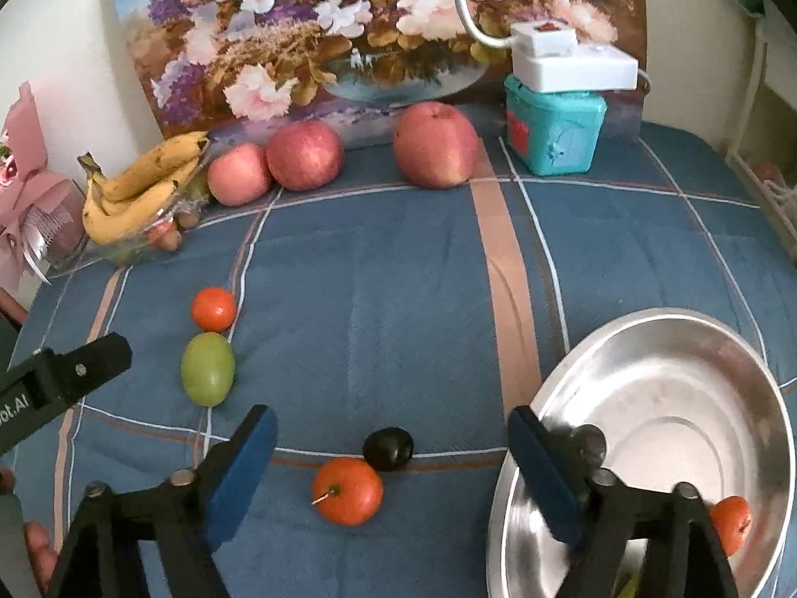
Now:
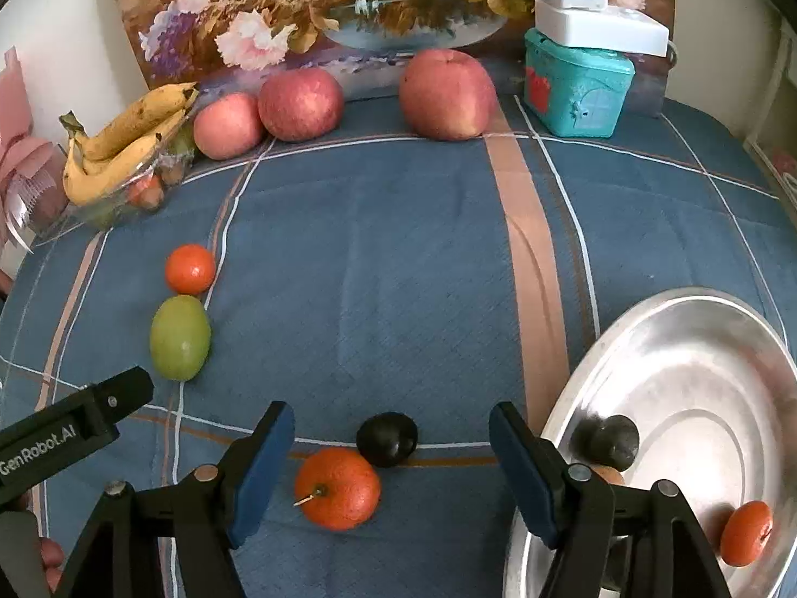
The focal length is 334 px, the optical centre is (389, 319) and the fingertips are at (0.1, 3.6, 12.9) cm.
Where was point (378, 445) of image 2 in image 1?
[381, 452]
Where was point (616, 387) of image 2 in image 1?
[585, 400]
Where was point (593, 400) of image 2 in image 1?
[563, 411]
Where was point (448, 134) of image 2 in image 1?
[438, 183]
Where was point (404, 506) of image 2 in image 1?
[404, 505]
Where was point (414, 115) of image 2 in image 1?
[407, 167]
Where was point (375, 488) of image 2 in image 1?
[378, 490]
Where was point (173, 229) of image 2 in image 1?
[193, 269]
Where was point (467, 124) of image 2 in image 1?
[454, 173]
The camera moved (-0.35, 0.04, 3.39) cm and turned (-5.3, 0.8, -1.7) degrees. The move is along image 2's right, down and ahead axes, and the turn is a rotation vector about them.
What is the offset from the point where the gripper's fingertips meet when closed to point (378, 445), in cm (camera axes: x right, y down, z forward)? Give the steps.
Match in image 1: (381, 452)
Lens distortion: too large to triangulate
Depth by eye ≈ 13.1 cm
Right of the camera ≈ -0.4 cm
Down from the camera ≈ 5.2 cm
Offset = (right, down, depth) - fingertips = (-0.4, 5.2, 13.1) - (0.1, 3.6, 12.9) = (-0.5, 1.6, 0.2) cm
Would the fingertips close on that exact spot? maybe
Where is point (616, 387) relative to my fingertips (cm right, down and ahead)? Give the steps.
Match in image 1: (585, 400)
Lens distortion: too large to triangulate
Depth by eye ≈ 13.3 cm
Right of the camera ≈ 11.1 cm
Down from the camera ≈ 3.3 cm
Offset = (right, down, depth) - fingertips = (11.1, 3.3, 13.3) - (0.1, 3.6, 12.9) = (11.0, -0.3, 0.4) cm
Would the fingertips close on that exact spot? no
